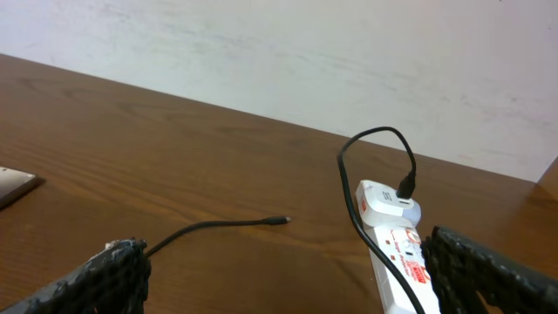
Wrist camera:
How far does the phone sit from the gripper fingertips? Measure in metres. Looks like 0.355 meters.
